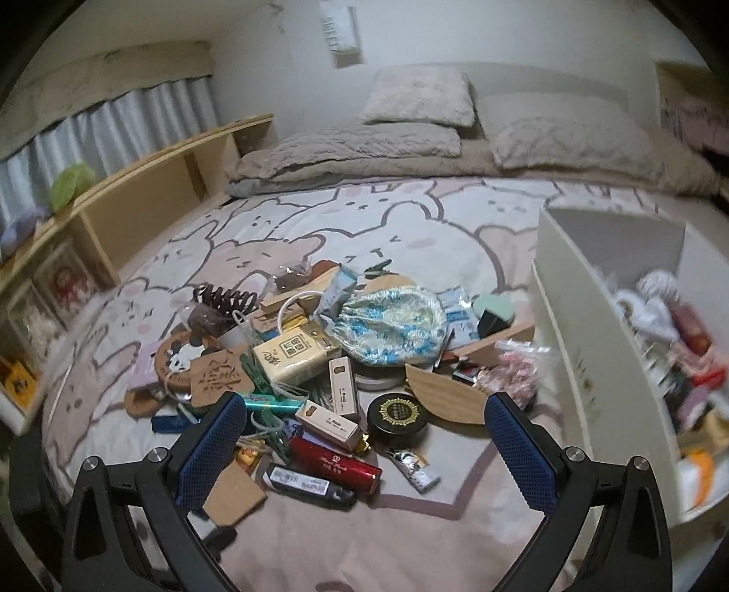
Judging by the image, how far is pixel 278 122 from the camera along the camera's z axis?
1.113 meters

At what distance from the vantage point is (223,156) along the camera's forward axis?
0.933 metres

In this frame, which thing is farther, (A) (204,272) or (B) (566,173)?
(B) (566,173)

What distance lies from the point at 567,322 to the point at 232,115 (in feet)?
5.449

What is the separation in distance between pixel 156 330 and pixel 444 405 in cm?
48.1

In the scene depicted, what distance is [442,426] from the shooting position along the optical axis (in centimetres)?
21.7

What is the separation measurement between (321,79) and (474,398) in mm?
1363

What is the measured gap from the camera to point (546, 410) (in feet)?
0.646

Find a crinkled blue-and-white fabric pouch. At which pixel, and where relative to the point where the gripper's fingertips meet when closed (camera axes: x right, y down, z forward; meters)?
(392, 328), offset (0.022, -0.023, 0.132)

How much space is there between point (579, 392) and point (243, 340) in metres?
0.327

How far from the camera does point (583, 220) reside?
9.28 inches

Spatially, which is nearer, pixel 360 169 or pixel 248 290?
pixel 248 290

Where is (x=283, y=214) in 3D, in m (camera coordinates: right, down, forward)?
(-0.222, -0.262, 0.693)

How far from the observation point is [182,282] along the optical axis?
524 mm

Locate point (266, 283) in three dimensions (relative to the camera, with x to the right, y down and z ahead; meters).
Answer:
(-0.172, -0.051, 0.460)

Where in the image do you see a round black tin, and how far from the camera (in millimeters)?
(397,415), 210 millimeters

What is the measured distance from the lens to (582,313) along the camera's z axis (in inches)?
6.39

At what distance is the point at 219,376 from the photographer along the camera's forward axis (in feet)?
0.856

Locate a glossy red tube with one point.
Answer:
(335, 465)

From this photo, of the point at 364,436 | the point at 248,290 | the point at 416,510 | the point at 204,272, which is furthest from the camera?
the point at 204,272
